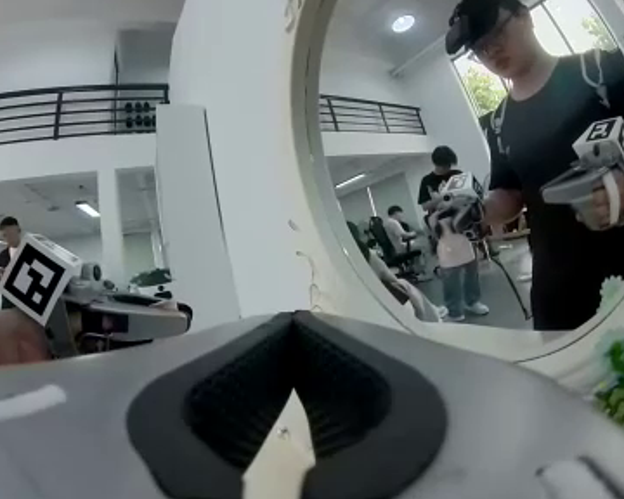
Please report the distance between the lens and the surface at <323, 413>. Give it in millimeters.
97 millimeters.
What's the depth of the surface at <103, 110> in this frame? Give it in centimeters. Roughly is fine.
268 centimeters.
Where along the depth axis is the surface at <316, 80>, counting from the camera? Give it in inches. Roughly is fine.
16 inches.
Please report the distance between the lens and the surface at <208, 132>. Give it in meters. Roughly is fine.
1.19 meters.
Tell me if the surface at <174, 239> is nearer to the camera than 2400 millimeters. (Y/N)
Y.
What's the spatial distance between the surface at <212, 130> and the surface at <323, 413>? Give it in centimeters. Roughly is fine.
129 centimeters.
